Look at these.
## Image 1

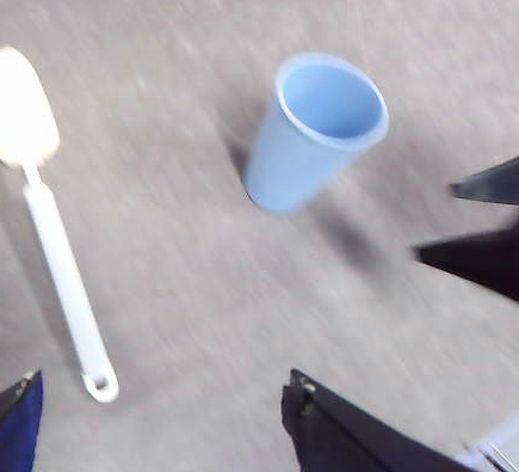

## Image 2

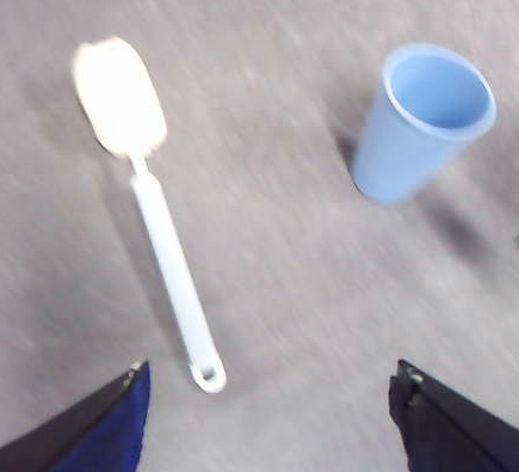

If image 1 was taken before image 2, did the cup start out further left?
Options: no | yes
yes
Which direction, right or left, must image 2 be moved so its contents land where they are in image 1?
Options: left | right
left
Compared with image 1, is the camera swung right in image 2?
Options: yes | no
no
